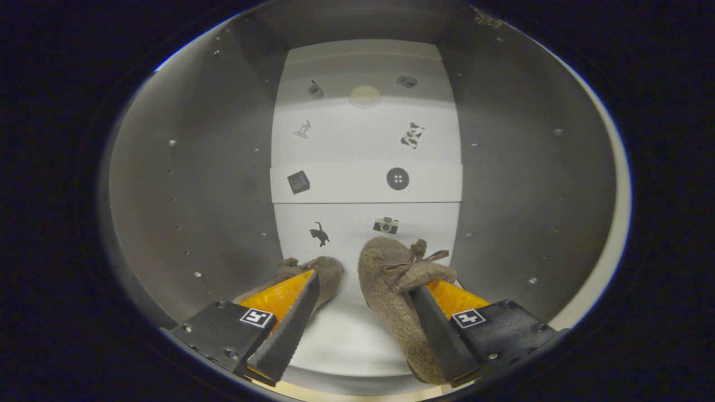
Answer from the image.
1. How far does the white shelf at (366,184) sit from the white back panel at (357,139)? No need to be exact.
Around 8 cm, point to point.
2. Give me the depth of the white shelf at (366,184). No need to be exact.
Somewhere near 28 cm.
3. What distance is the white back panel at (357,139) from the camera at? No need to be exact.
Maybe 27 cm.
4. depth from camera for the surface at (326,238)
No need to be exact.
About 30 cm.
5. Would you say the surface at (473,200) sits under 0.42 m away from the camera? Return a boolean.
true
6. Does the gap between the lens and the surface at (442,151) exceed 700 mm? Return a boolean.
false
